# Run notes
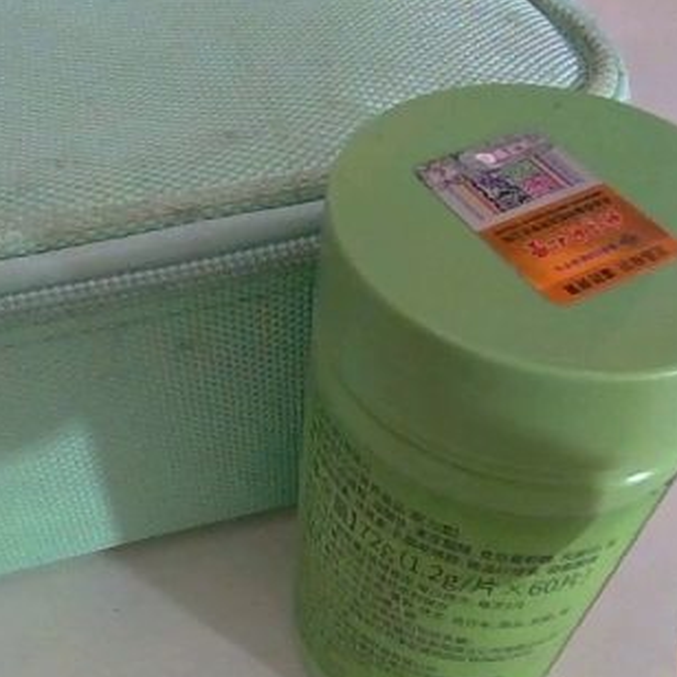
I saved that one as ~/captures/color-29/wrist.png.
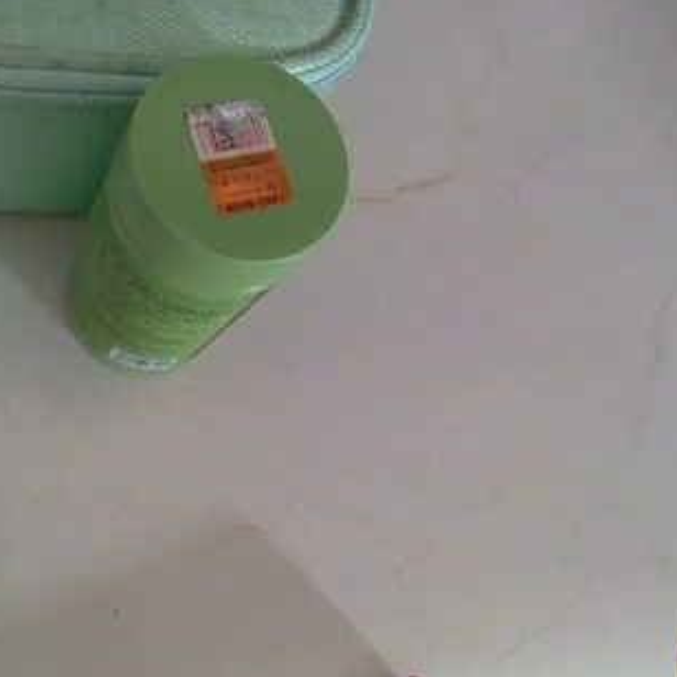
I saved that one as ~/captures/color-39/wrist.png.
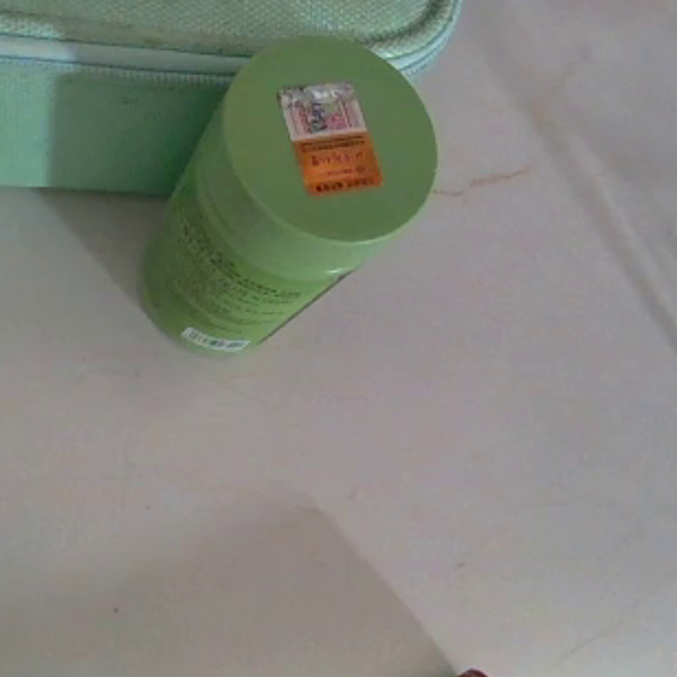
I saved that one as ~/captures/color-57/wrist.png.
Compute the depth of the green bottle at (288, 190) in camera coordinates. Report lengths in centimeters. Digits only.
17.6
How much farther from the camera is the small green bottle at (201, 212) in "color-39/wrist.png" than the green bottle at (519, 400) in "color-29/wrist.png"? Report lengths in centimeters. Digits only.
9.2
